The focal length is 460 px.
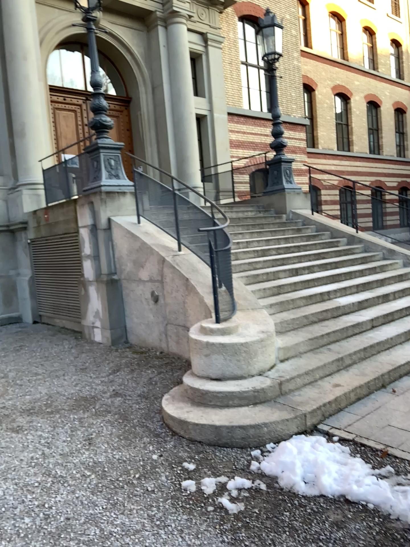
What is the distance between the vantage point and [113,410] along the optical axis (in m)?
4.12

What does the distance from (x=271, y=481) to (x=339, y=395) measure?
126 cm

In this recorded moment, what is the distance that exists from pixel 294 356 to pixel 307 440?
1.16m

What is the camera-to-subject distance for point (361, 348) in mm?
4715

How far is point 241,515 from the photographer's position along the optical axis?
2.60 m

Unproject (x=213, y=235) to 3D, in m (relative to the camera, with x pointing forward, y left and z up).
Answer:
(4.24, -0.09, 0.30)

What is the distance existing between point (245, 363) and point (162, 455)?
111 cm

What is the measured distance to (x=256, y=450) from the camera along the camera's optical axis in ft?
10.7

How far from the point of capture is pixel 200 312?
4926mm

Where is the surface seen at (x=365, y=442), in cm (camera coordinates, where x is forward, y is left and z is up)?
(326, -115, -125)

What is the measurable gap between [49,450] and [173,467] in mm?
1006

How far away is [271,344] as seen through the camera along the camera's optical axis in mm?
4297

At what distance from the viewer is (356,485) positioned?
2738 mm

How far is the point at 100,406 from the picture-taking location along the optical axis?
13.9 feet

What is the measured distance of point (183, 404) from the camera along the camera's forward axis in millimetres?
3818

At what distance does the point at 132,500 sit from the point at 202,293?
2464 millimetres

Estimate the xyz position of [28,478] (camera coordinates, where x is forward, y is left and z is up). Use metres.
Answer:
(3.08, 1.19, -1.43)
